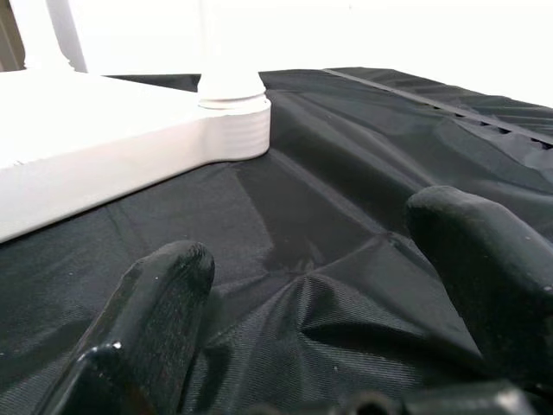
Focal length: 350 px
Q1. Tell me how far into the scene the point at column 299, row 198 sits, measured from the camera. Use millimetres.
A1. 190 millimetres.

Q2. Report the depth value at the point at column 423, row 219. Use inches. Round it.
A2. 4 inches.

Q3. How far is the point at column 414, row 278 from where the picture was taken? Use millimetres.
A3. 122 millimetres.

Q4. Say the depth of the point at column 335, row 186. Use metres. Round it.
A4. 0.20 metres.

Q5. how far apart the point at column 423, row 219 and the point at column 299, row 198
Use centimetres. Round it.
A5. 10 centimetres.

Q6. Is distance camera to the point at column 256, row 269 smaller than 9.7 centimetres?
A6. No.

